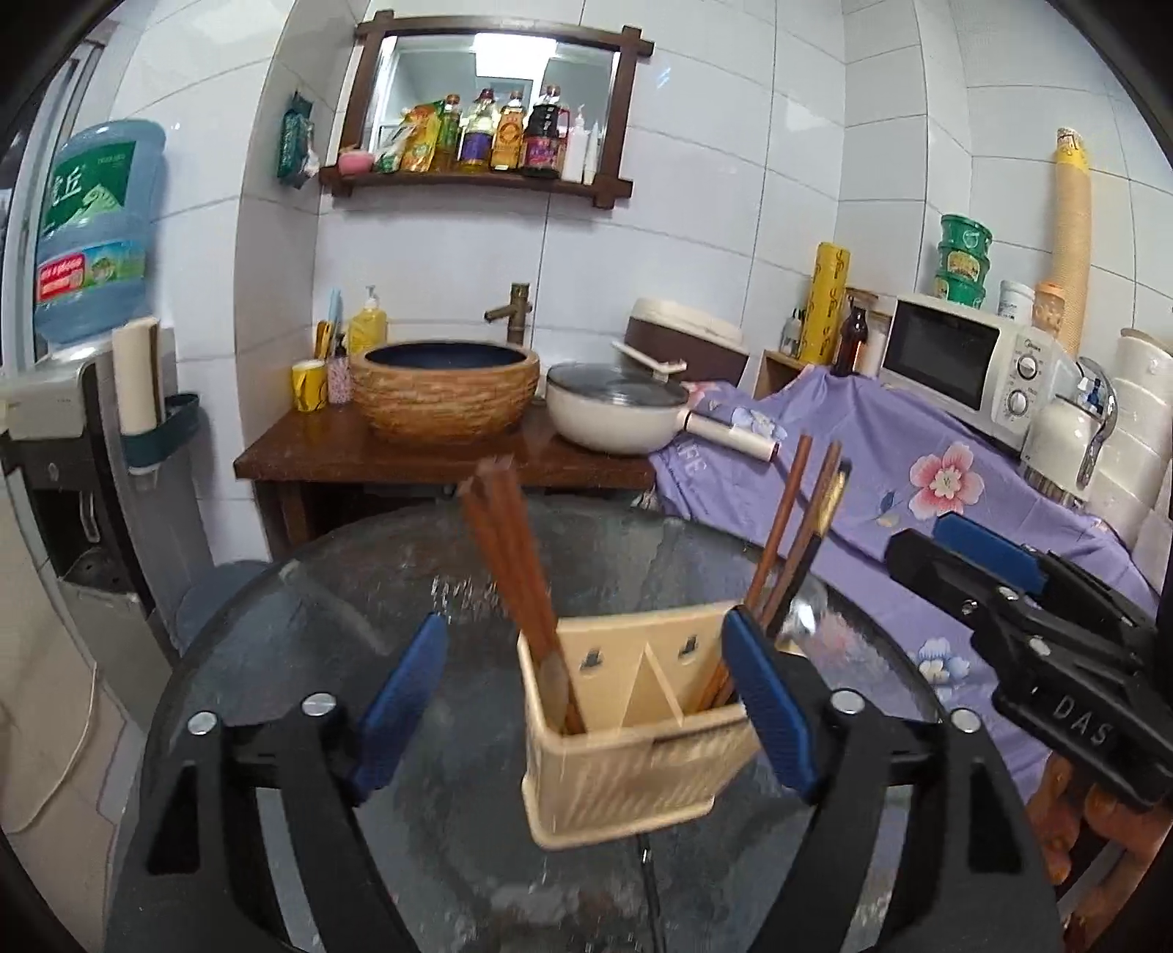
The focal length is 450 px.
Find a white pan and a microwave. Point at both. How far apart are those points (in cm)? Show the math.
White pan: at (605, 408), depth ~ 76.8 cm
Microwave: at (946, 352), depth ~ 70.8 cm
Offset in the image plane ~ 77.0 cm
Depth offset = 76.8 - 70.8 = 6.0 cm
Distance = sqrt(offset in the image plane**2 + depth offset**2) = sqrt(77.0**2 + 6.0**2) = 77.2 cm
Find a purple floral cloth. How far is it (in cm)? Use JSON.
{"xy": [918, 465], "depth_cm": 70.4}
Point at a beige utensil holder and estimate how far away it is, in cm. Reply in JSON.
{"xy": [649, 765], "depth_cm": 18.4}
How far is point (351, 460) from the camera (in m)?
0.698
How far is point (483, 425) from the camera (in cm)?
78.7
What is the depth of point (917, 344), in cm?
79.1
